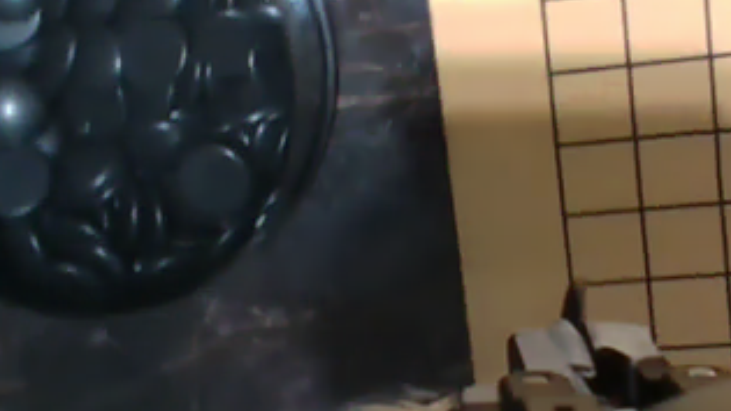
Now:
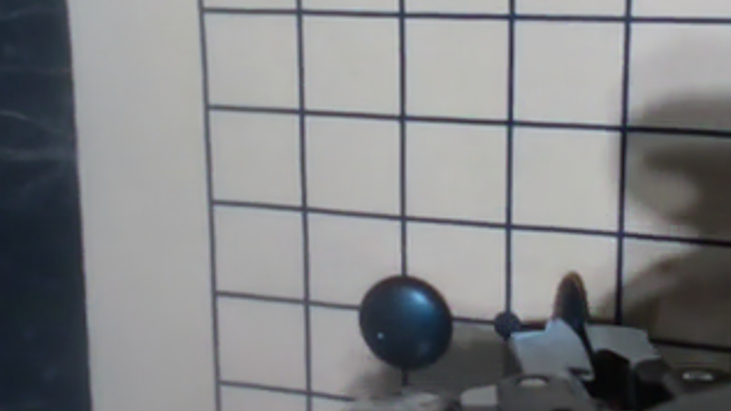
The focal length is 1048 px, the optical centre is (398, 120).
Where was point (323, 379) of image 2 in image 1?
out of view
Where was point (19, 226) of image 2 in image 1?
out of view
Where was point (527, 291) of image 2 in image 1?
out of view
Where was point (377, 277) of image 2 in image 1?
out of view
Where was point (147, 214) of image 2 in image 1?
out of view
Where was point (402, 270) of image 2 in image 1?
out of view
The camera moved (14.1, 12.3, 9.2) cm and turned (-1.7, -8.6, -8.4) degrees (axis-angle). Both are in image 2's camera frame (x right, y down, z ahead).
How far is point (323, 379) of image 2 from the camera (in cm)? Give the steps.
In image 1: out of view, so can't triangulate
Depth by eye ≈ 24.8 cm
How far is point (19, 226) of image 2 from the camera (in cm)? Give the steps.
In image 1: out of view, so can't triangulate
Depth by eye ≈ 26.5 cm
